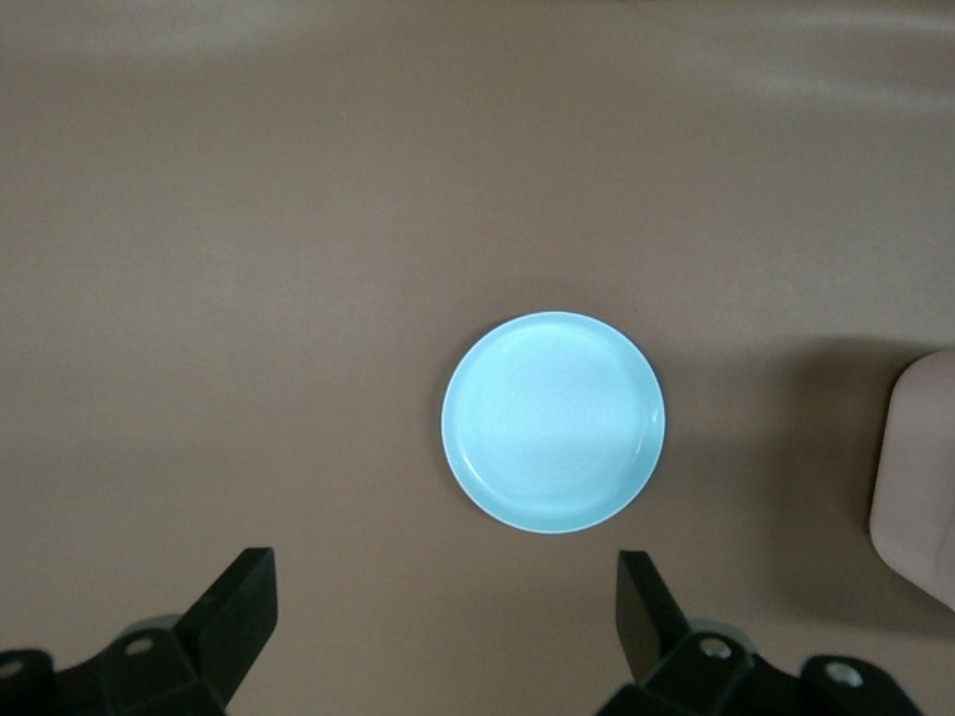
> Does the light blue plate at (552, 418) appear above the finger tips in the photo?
Yes
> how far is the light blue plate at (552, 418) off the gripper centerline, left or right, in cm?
Right 7.0 centimeters
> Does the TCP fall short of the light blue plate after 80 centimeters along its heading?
No
